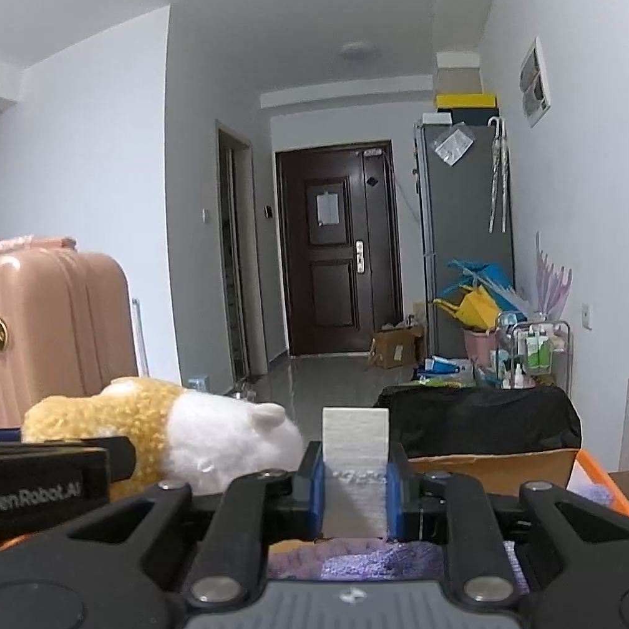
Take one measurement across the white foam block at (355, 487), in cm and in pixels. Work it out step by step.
True size ~ 3.7 cm
Endpoints: (355, 408), (355, 537)
Size in the image = 537 - 408 = 129 px
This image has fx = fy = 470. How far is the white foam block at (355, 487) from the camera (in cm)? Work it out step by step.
Depth = focal length * true size / size in the image = 470 * 3.7 / 129 = 13.5 cm
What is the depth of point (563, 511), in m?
0.080
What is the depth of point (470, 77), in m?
3.074
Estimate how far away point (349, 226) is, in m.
4.535
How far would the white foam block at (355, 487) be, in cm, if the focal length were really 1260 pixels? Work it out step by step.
Depth = focal length * true size / size in the image = 1260 * 3.7 / 129 = 36.1 cm
